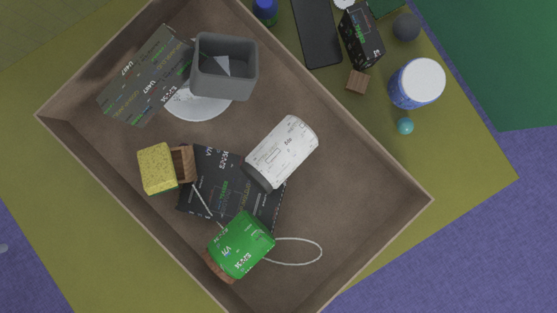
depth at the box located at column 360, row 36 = 112 cm.
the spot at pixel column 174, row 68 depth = 112 cm.
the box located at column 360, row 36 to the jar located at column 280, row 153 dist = 25 cm.
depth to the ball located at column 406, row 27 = 123 cm.
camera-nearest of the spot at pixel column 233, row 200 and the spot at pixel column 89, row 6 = The spot at pixel column 233, row 200.
